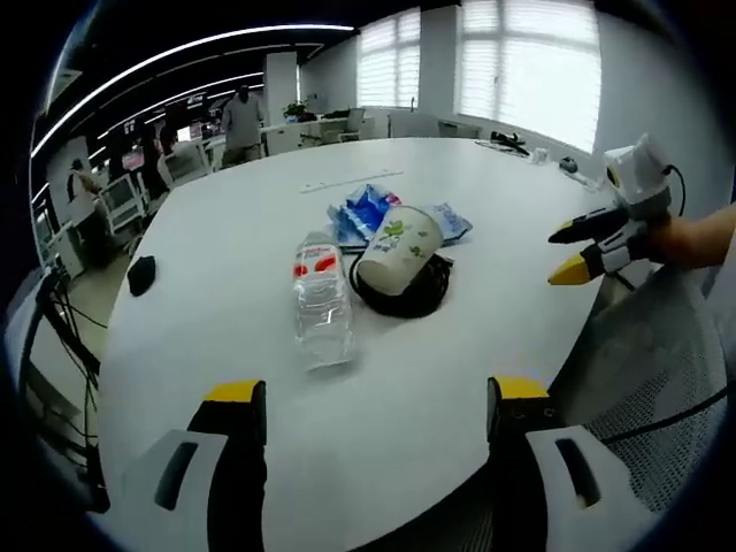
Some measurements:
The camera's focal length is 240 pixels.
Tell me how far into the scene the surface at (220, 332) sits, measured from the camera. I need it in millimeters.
Estimated at 225 mm.
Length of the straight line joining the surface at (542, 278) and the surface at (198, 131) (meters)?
Roughly 3.631 m.
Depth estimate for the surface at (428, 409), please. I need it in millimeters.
Its depth is about 173 mm.
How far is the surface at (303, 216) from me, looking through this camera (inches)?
Somewhere near 16.8 in.
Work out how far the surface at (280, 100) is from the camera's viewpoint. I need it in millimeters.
I'd estimate 4281 mm.
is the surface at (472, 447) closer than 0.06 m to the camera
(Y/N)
N
